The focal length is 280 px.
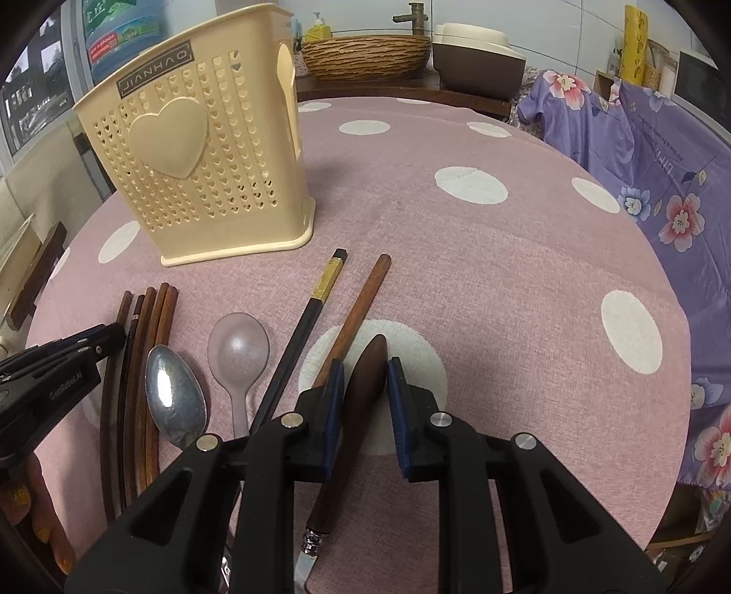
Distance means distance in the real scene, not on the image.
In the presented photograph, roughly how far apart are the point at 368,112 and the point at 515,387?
0.435m

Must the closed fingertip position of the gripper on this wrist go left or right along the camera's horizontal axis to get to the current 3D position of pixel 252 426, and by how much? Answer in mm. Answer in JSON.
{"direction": "left", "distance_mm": 53}

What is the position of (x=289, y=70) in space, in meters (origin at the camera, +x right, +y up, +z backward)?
(-0.044, 0.132, -0.121)

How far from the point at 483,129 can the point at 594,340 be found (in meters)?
0.344

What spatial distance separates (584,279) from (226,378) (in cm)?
23.7

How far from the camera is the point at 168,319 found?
0.150 meters

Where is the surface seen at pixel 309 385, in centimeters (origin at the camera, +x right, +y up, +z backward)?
(-2.6, -4.2, -12.7)

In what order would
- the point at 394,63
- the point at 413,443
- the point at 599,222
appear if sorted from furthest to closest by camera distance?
the point at 394,63 > the point at 599,222 > the point at 413,443

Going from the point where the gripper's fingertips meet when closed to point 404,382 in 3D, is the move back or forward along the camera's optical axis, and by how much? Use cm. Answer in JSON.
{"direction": "back", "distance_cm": 3.1}

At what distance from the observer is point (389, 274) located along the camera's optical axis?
0.167 metres

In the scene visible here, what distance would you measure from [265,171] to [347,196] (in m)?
0.091

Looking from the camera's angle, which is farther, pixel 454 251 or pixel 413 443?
pixel 454 251

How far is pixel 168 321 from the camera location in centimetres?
15.0

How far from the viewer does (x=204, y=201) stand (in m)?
0.149

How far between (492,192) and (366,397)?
208 millimetres

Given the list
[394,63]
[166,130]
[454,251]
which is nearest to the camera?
[166,130]

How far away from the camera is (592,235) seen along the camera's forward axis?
18.7 centimetres

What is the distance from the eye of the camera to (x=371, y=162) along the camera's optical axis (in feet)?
0.853

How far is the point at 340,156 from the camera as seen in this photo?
0.275 metres

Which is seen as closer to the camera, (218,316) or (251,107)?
(251,107)

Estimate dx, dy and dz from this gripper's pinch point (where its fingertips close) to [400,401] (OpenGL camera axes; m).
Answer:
(0.011, 0.002, 0.041)

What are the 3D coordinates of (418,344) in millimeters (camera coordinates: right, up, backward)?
(27, -25, -138)

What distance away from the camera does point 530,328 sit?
0.453ft

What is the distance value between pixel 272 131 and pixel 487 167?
22.5 cm

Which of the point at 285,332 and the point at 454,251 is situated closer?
the point at 285,332

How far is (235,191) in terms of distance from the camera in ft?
0.486

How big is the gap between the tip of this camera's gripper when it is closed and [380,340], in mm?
17
